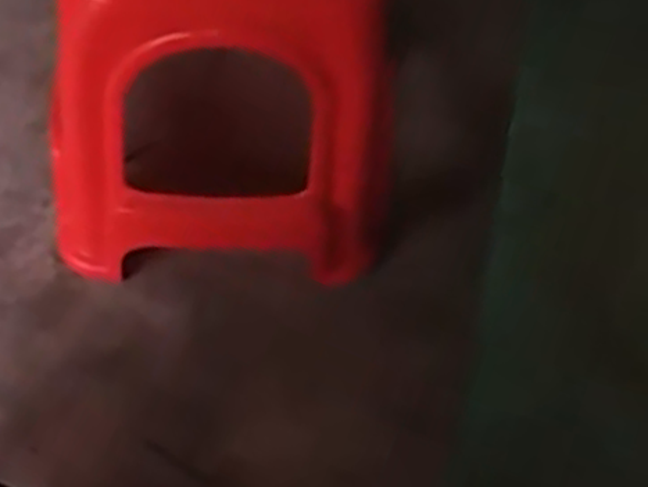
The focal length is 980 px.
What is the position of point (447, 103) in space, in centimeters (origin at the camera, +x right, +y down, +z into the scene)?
(15.6, -18.0, 127.4)

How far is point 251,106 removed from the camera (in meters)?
1.137

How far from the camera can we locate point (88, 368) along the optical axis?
3.532 ft

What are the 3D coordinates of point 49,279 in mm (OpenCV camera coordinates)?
(-321, 43, 1125)

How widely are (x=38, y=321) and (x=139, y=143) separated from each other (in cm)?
28.1

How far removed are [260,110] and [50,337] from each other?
13.98 inches

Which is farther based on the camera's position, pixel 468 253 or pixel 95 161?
pixel 468 253

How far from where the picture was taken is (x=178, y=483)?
1.027 m

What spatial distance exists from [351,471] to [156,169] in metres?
0.478

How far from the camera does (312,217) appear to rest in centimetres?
107.2

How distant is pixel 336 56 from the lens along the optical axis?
824mm

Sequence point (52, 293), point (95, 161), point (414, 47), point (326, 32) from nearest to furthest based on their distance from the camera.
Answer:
1. point (326, 32)
2. point (95, 161)
3. point (52, 293)
4. point (414, 47)

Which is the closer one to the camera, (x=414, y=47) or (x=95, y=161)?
(x=95, y=161)

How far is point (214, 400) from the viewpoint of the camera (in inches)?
41.52

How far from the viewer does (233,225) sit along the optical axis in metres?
1.011

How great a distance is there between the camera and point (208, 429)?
1.043 meters

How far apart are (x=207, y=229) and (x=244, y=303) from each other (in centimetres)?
12.3

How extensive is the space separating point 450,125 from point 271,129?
0.857ft

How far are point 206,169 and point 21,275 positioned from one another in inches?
10.48

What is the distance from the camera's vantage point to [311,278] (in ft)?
3.706

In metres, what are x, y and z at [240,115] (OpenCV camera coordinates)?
(-0.098, -0.152, 1.155)

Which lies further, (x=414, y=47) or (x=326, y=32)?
(x=414, y=47)

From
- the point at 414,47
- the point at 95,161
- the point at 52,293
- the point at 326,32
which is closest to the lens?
the point at 326,32
